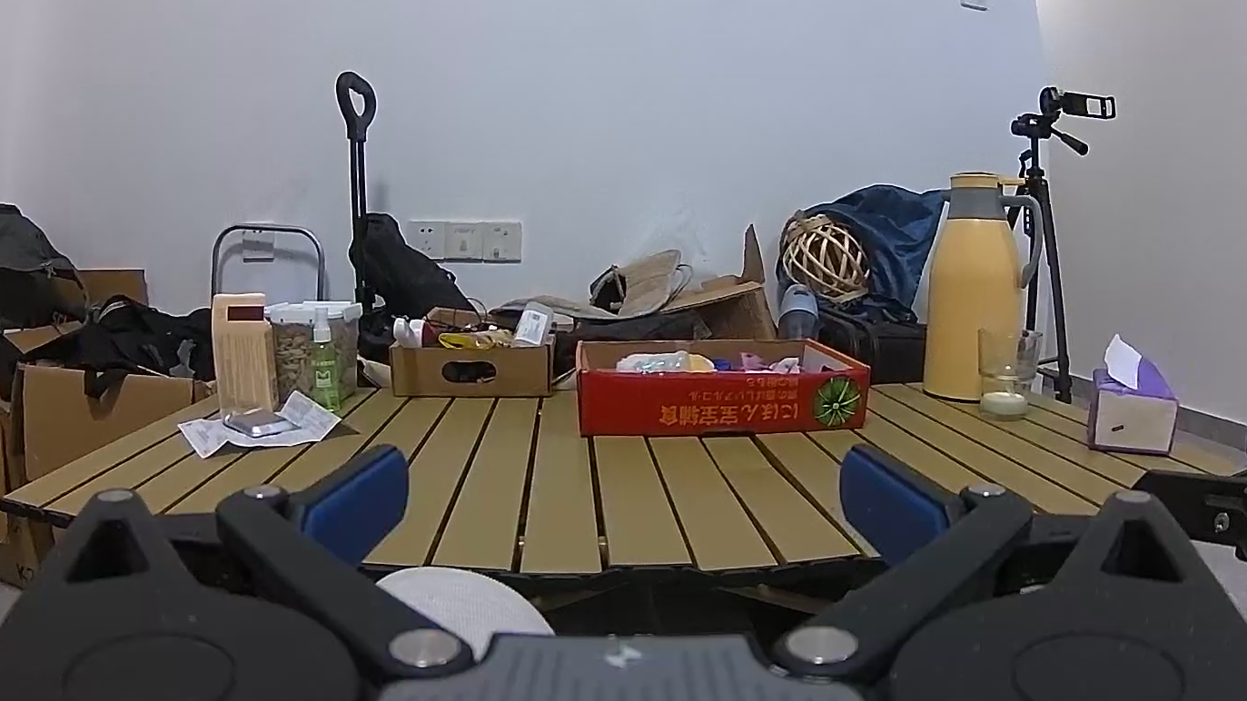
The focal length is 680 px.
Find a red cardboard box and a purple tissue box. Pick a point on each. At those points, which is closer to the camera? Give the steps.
Red cardboard box: pixel (721, 405), depth ≈ 71.5 cm
Purple tissue box: pixel (1134, 414), depth ≈ 54.9 cm
Compare the depths: 54.9 < 71.5
Closer: purple tissue box
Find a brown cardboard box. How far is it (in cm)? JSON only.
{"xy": [473, 369], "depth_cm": 88.0}
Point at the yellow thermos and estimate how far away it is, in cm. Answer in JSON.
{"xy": [975, 287], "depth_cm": 81.8}
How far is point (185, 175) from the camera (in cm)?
139.0
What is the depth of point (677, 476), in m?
0.594
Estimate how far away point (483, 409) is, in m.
0.824
